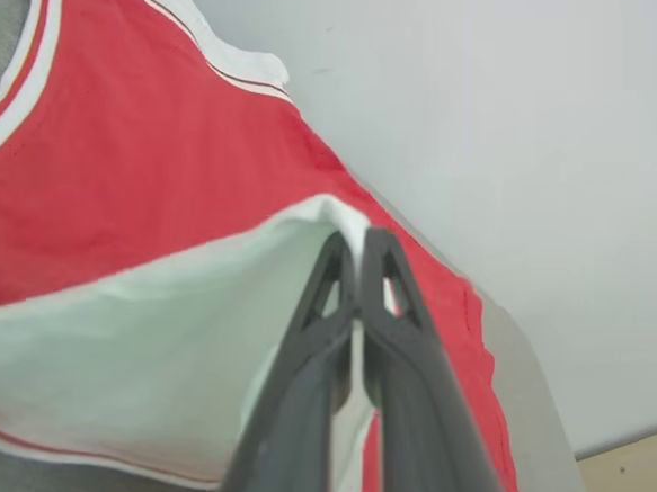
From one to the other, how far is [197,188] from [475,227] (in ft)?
1.815

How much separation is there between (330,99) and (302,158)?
177 millimetres

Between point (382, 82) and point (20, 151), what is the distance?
46.7 cm

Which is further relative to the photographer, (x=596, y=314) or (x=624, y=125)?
(x=596, y=314)

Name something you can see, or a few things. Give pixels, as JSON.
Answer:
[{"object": "sleeve", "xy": [125, 365]}]

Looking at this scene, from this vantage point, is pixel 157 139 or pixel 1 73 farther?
pixel 157 139

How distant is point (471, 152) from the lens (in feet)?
2.312

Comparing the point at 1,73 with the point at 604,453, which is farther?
the point at 604,453

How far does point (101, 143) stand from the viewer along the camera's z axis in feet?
0.904

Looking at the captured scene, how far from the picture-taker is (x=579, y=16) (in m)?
0.590

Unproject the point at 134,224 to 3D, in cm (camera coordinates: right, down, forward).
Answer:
(-9.2, -1.1, 26.6)

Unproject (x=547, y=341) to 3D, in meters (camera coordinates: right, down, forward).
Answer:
(0.404, 0.176, 0.991)

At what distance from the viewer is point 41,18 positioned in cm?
28.6

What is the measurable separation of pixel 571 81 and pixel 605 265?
0.357 m

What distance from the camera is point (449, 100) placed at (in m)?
0.650

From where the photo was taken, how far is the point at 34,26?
27.7cm

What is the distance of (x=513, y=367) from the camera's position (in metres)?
0.658

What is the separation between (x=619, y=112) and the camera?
679 millimetres
